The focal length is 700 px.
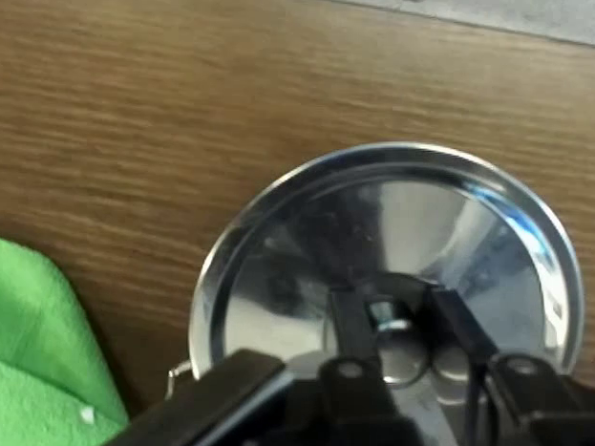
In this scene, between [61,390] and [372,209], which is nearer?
[372,209]

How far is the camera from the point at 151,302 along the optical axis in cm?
26.7

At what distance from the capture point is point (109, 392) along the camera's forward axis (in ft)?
0.824

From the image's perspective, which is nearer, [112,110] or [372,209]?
[372,209]

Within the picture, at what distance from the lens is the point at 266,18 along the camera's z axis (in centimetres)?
25.1

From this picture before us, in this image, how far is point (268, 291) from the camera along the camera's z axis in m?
0.195

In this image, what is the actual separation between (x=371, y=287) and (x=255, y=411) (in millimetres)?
72

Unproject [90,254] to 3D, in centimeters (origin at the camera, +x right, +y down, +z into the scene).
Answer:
(-7.9, 1.2, 26.5)

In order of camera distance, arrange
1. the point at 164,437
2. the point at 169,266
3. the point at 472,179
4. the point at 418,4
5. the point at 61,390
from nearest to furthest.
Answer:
the point at 164,437, the point at 472,179, the point at 61,390, the point at 169,266, the point at 418,4

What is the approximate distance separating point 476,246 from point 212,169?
0.357 ft

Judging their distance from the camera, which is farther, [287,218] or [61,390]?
[61,390]

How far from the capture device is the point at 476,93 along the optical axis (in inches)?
9.89

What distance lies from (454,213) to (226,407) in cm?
9.9

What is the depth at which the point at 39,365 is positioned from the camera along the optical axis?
0.251m

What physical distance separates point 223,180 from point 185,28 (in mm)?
55

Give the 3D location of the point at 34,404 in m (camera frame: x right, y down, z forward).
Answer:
(-0.091, 0.063, 0.239)

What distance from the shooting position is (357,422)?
10.9 cm

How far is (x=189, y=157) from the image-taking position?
25.9 centimetres

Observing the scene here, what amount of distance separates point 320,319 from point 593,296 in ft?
0.401

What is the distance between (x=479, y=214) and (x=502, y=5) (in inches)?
31.86

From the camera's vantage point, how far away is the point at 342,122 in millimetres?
255

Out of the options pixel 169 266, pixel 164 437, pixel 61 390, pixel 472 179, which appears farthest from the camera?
pixel 169 266

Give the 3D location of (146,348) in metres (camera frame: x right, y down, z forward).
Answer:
(-0.059, 0.049, 0.270)
